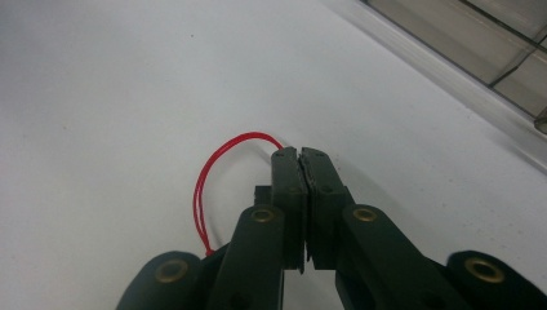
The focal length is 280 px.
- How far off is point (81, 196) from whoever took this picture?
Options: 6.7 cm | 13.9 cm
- 13.9 cm
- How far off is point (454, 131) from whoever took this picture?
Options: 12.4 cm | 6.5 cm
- 12.4 cm
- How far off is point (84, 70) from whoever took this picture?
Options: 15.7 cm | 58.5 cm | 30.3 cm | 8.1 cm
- 15.7 cm
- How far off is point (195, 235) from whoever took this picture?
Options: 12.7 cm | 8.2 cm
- 12.7 cm
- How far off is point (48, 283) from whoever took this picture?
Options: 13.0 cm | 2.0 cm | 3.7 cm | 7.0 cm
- 13.0 cm
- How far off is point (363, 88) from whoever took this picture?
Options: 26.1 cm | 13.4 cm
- 13.4 cm
